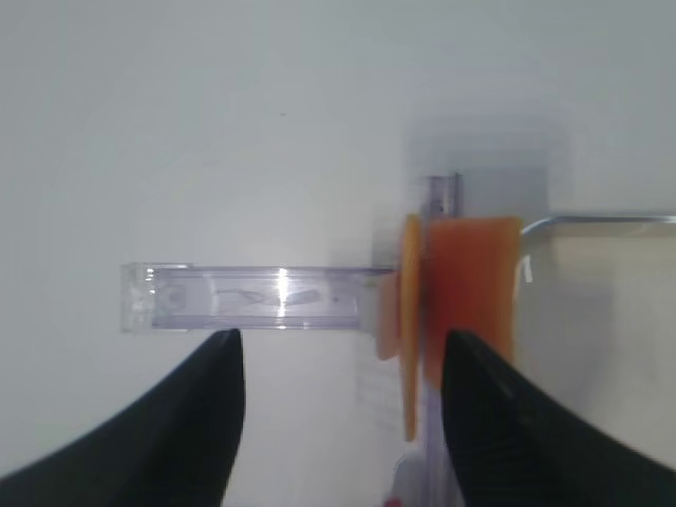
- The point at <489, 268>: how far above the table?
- It's 9.3 cm up.
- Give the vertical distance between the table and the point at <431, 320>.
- It's 7.6 cm up.
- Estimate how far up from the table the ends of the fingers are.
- I'd estimate 16.5 cm.
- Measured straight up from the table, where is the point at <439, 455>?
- It's 0.0 cm up.
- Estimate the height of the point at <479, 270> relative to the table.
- It's 8.9 cm up.
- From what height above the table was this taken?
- The camera is at 28.5 cm.
